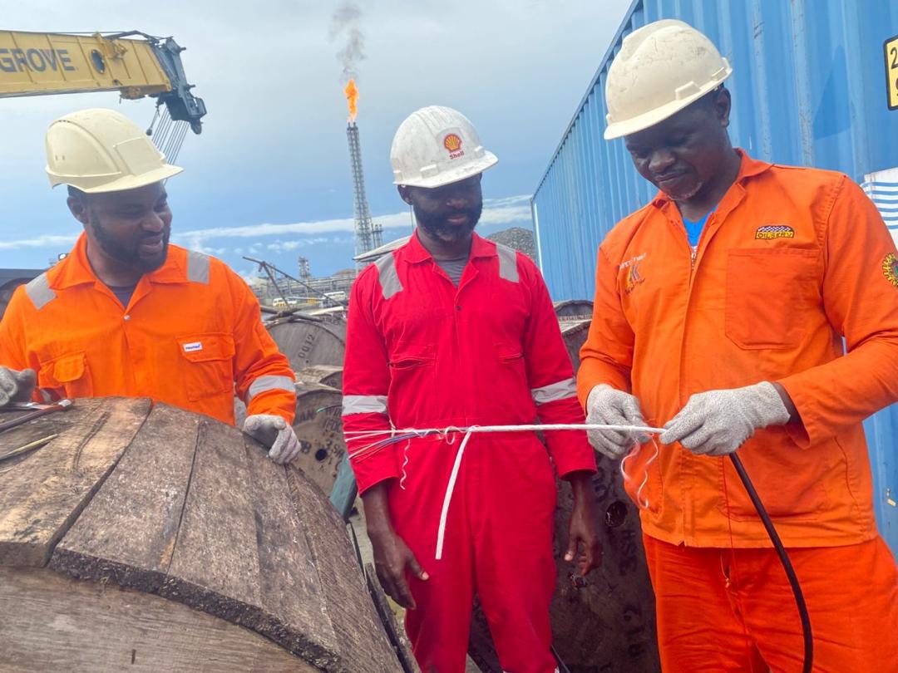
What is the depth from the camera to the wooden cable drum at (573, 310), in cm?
478.5
